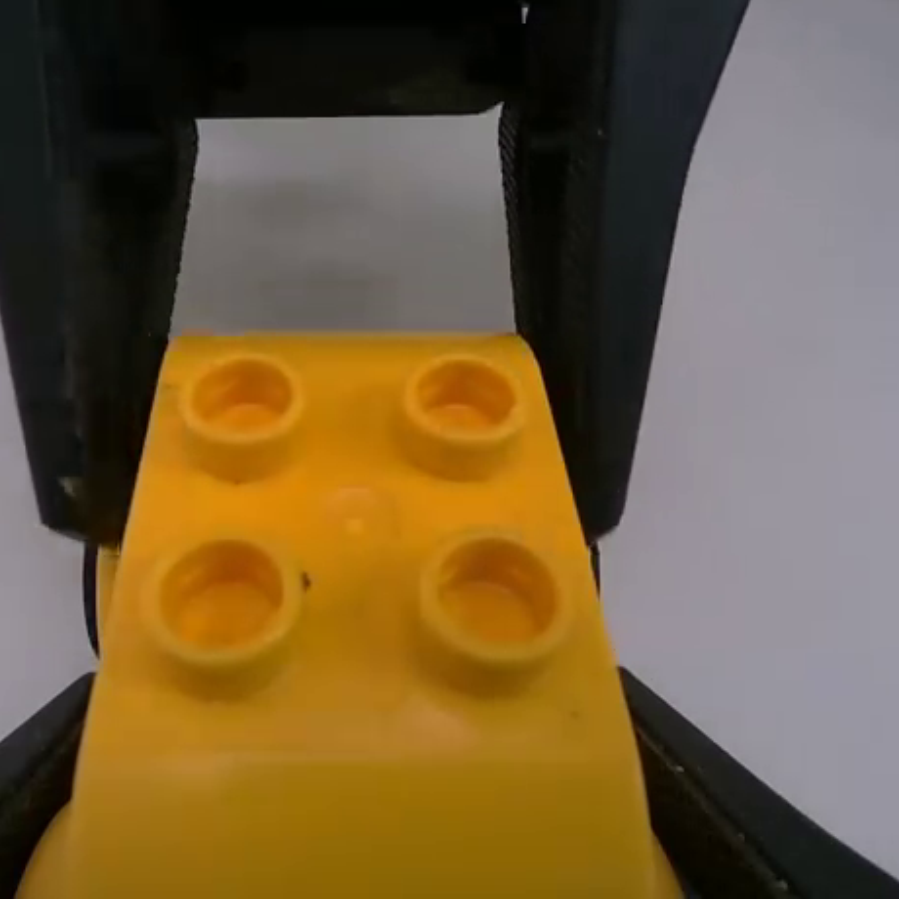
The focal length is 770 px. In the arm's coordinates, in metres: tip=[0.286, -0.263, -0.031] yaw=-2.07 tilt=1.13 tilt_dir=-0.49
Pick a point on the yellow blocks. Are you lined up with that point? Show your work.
Yellow blocks: at (362, 802)
Going straight down, the gripper lands at: (358, 714)
Error right in the image ≈ 0.001 m
Error up in the image ≈ -0.021 m
Image right, in the arm's axes = (cos(yaw), sin(yaw)) = (cos(-2.07), sin(-2.07)) = (-0.479, -0.878)
Image up, in the arm's axes = (-sin(yaw), cos(yaw)) = (0.878, -0.479)
Move = error right · image right + error up · image up = 0.001 · (-0.479, -0.878) + (-0.021) · (0.878, -0.479) = (-0.019, 0.009) m
New position = tip + move = (0.286, -0.263) + (-0.019, 0.009) = (0.267, -0.254) m
Distance to move = √((-0.019)² + 0.009²) = 0.021 m
Lined up (within 0.02 m)? 0.021 ≥ 0.02, so no
